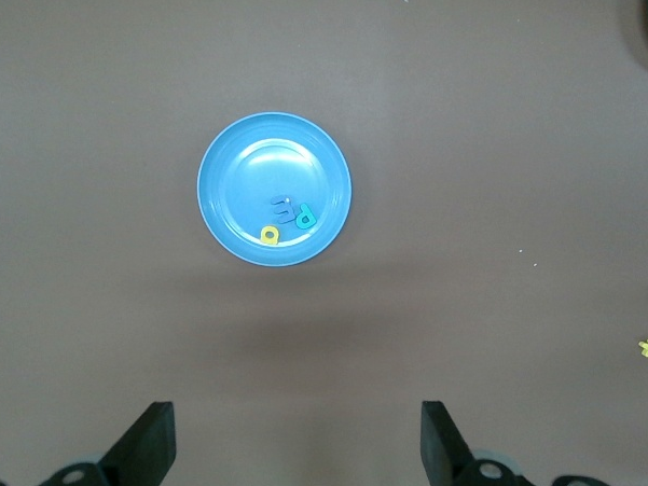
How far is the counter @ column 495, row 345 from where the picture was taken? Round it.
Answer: From the viewpoint of this photo, the counter @ column 495, row 345 is 0.61 m away.
